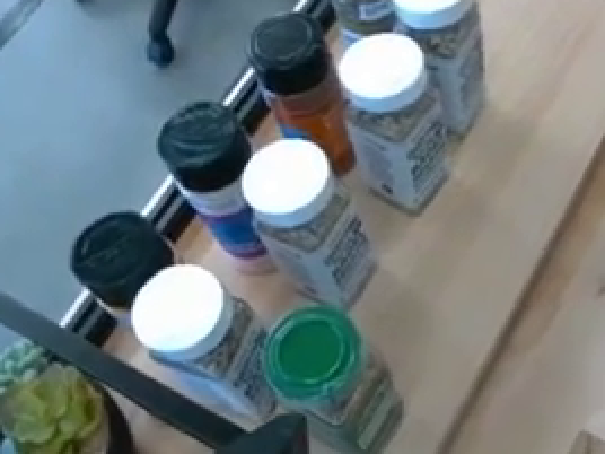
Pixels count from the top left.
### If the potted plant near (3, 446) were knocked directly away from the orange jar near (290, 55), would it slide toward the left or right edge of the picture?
Left.

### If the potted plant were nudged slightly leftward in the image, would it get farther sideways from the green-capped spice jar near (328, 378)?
Yes.

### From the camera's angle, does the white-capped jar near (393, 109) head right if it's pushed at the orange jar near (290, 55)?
No.

